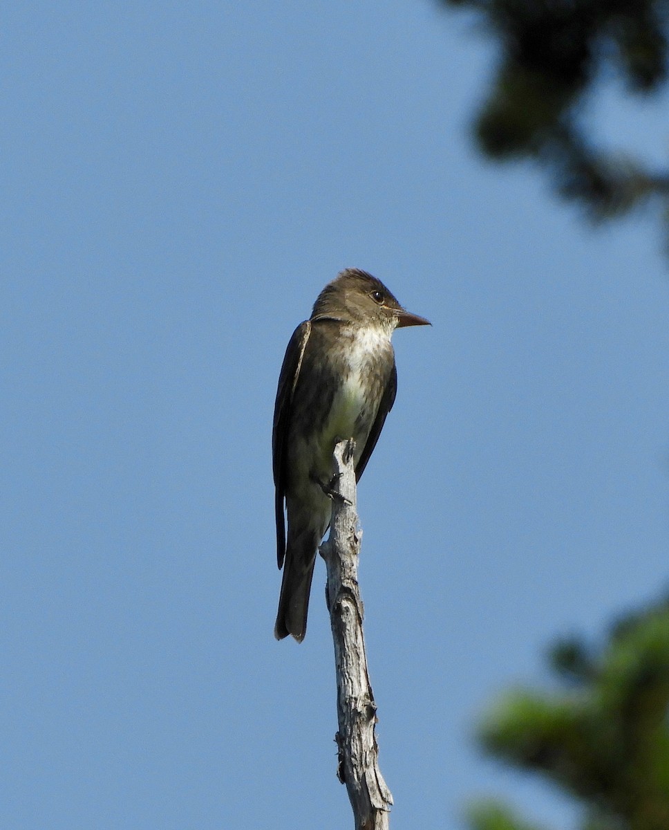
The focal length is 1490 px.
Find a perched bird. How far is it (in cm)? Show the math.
Location: (328, 414)
Edge pixels: (275, 633), (365, 271)
Size in the image = sqrt((365 - 275)**2 + (633 - 271)**2) = 373 px
True size ~ 17.0 cm
Depth = focal length * true size / size in the image = 1490 * 17.0 / 373 = 67.9 cm
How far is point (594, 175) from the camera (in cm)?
32.9
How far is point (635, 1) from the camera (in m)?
0.320
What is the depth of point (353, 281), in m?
0.724
